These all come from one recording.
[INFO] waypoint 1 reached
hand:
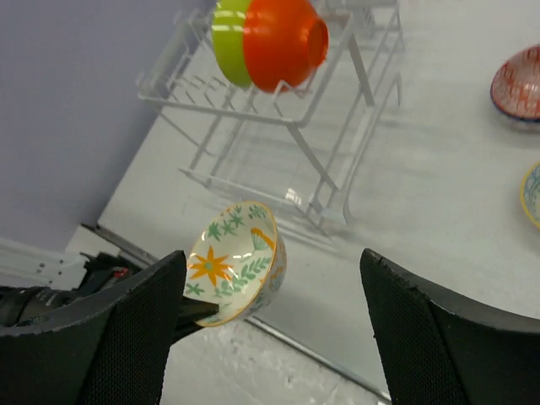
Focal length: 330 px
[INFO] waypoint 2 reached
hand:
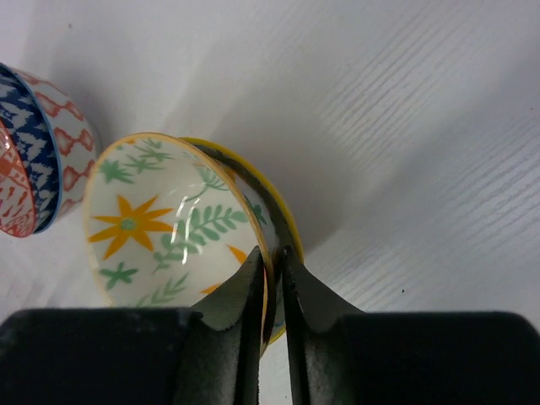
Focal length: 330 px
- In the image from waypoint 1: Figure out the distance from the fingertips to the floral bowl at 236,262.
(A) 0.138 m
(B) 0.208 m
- B
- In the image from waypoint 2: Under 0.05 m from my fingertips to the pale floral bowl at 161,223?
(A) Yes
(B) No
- B
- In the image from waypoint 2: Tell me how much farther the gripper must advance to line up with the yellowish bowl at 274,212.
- 0.015 m
